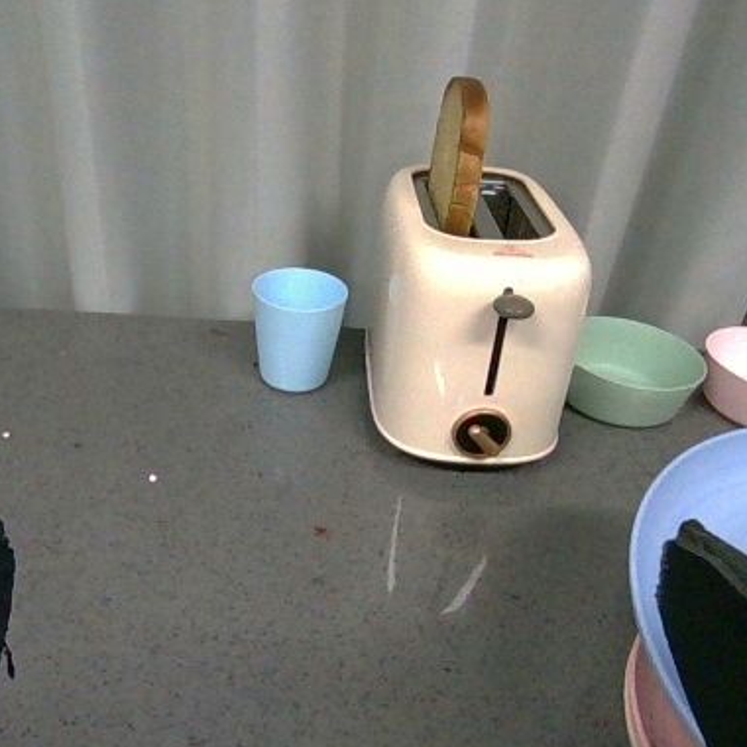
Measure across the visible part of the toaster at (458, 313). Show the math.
Physical size ≈ 14.1 cm
Opposite edges: (378, 304), (581, 329)
Apparent size = sqrt((581 - 378)^2 + (329 - 304)^2) = 205 px
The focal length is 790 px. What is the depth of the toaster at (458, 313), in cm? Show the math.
Distance from the camera = focal length * physical size / apparent size = 790 * 14.1 / 205 = 54.3 cm
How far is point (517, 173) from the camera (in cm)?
67.4
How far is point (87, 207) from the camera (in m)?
0.718
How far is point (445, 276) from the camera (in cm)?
50.2
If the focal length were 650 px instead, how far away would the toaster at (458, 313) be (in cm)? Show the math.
Distance from the camera = focal length * physical size / apparent size = 650 * 14.1 / 205 = 44.7 cm
